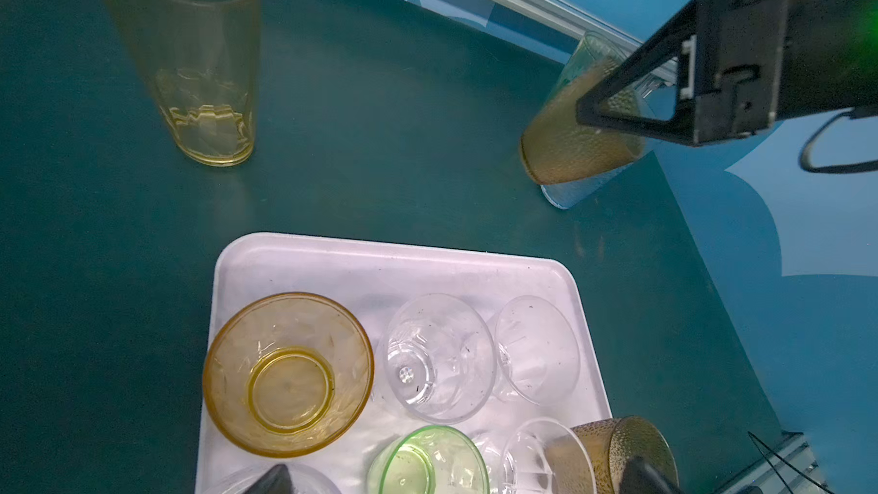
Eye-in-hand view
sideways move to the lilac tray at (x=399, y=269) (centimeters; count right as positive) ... -5.1
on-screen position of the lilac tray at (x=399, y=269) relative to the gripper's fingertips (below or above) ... above
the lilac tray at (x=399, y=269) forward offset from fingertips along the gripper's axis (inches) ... 9.0
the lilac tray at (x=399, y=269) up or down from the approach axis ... down
